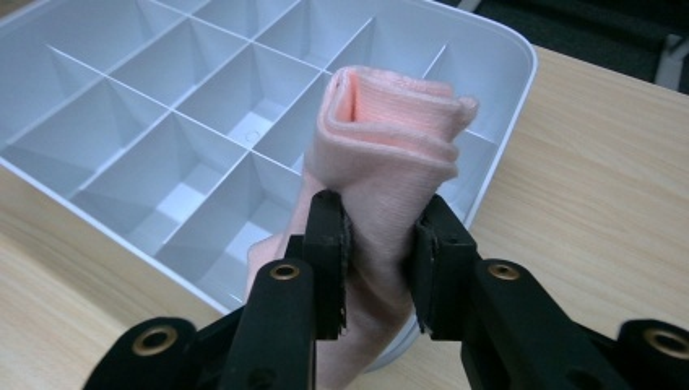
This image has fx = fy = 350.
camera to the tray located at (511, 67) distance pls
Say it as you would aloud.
twenty-four centimetres
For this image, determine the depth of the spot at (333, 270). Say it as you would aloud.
seven centimetres
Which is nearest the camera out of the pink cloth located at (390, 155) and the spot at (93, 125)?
the pink cloth located at (390, 155)
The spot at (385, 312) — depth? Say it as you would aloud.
nine centimetres
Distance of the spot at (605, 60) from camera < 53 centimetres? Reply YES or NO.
NO
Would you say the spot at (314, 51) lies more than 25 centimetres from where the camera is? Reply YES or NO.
YES
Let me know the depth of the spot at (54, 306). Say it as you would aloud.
twenty-one centimetres
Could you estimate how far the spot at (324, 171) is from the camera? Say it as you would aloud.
nine centimetres
